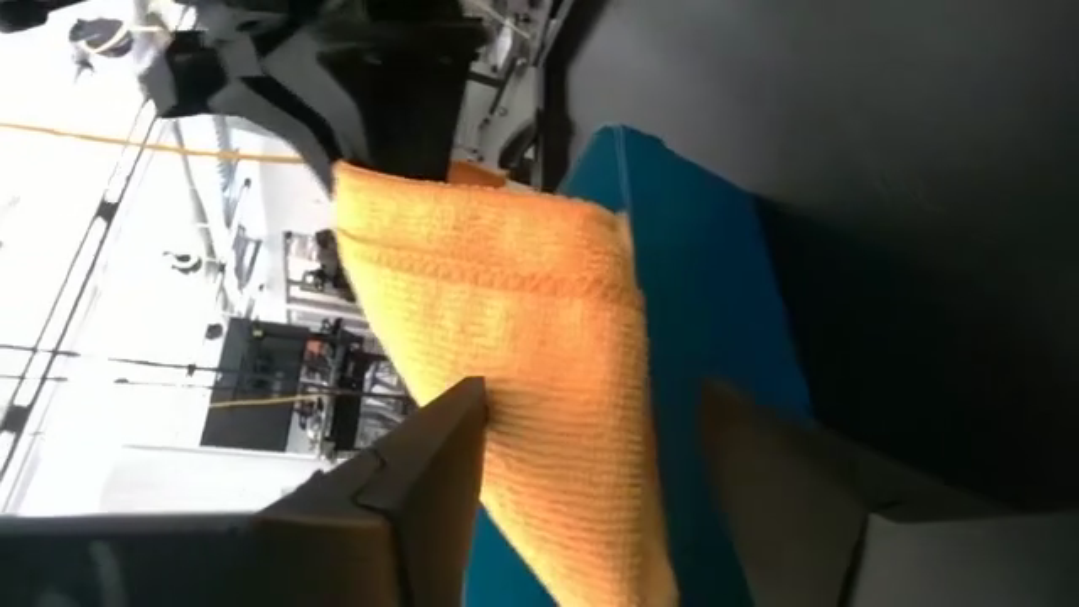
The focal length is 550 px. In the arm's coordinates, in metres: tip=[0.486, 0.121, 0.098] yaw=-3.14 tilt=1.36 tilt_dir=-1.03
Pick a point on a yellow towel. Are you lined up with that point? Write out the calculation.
Yellow towel: at (489, 268)
Where the gripper would land if lowered straight down: (594, 404)
Error right in the image ≈ 0.002 m
Error up in the image ≈ 0.027 m
Image right, in the arm's axes = (cos(yaw), sin(yaw)) = (cos(-3.14), sin(-3.14)) = (-1.000, -0.002)
Image up, in the arm's axes = (-sin(yaw), cos(yaw)) = (0.002, -1.000)
Move = error right × image right + error up × image up = 0.002 × (-1.000, -0.002) + 0.027 × (0.002, -1.000) = (-0.002, -0.027) m
Target = tip + move = (0.486, 0.121) + (-0.002, -0.027) = (0.484, 0.094) m
Distance to move = √((-0.002)² + (-0.027)²) = 0.027 m
Lined up (within 0.02 m)? 0.027 ≥ 0.02, so no
